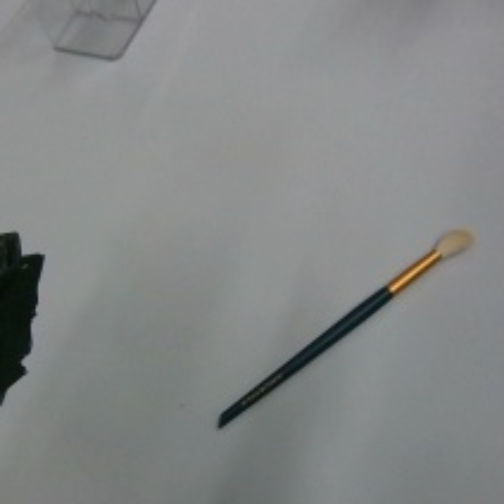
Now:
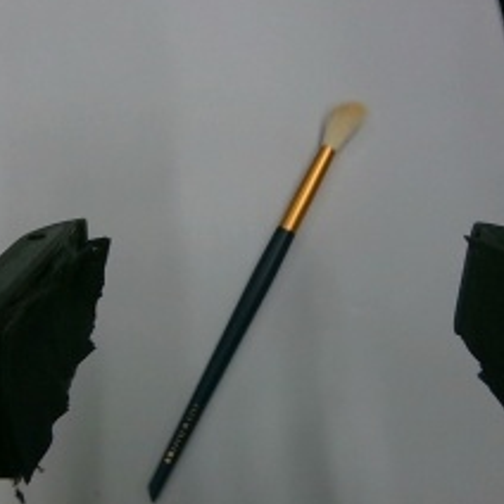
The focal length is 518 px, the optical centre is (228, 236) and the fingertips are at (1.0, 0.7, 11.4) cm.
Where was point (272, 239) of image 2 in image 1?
[374, 295]
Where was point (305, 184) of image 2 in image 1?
[413, 268]
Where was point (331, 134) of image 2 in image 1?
[443, 245]
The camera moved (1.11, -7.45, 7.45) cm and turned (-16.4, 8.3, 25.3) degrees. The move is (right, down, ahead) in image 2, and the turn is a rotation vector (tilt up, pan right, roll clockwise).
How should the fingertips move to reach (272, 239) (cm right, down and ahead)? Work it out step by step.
Same point in image 1: (374, 295)
Lens distortion: small
Without the rotation = (374, 295) rotated by (16.4, -8.3, -25.3) degrees = (279, 99)
Disparity in y = 99 - 239 = -140 px
Pixels from centre = 99 - 236 = -137 px
Depth = (focal length · move down - pixels from centre · move ahead) / disparity = (518 · (-7.45) - (-137) · 7.45) / (-140) = (-3859.1 - (-1020.65)) / (-140) = -2838.45 / (-140) = 20.3 cm
Right of the camera = (x - centre x) · depth / focal length = (272 - 228) · 20.3 / 518 = 1.7 cm
Down from the camera = (y - centre y) · depth / focal length = (239 - 236) · 20.3 / 518 = 0.1 cm
Offset = (right, down, depth) - fingertips = (1.7, 0.1, 20.3) - (1.0, 0.7, 11.4) = (0.7, -0.6, 8.9) cm
Between the fingers? no
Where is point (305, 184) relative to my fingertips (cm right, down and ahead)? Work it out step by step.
Same point in image 1: (413, 268)
Lens distortion: small
Without the rotation = (413, 268) rotated by (16.4, -8.3, -25.3) degrees = (303, 57)
Disparity in y = 57 - 184 = -127 px
Pixels from centre = 57 - 236 = -179 px
Depth = (focal length · move down - pixels from centre · move ahead) / disparity = (518 · (-7.45) - (-179) · 7.45) / (-127) = (-3859.1 - (-1333.55)) / (-127) = -2525.55 / (-127) = 19.9 cm
Right of the camera = (x - centre x) · depth / focal length = (305 - 228) · 19.9 / 518 = 3.0 cm
Down from the camera = (y - centre y) · depth / focal length = (184 - 236) · 19.9 / 518 = -2.0 cm
Offset = (right, down, depth) - fingertips = (3.0, -2.0, 19.9) - (1.0, 0.7, 11.4) = (2.0, -2.7, 8.5) cm
Between the fingers? no
